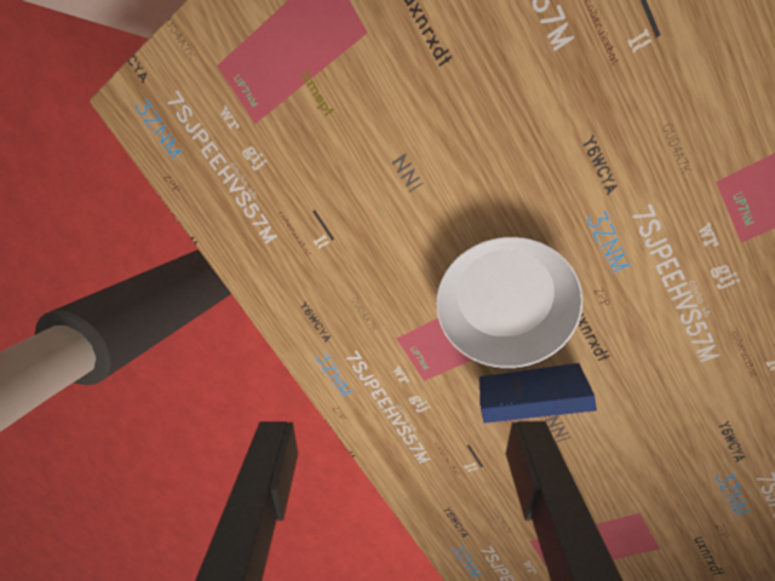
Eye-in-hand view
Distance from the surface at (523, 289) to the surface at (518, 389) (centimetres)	8.3
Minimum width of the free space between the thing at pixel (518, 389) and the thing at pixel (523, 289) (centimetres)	2.3
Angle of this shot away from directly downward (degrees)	23
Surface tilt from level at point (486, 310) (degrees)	0
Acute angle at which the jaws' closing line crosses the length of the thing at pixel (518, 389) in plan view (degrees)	16
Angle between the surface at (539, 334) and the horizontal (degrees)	49
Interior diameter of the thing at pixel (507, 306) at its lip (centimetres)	10.6
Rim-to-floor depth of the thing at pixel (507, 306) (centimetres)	2.5
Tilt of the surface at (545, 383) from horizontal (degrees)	90
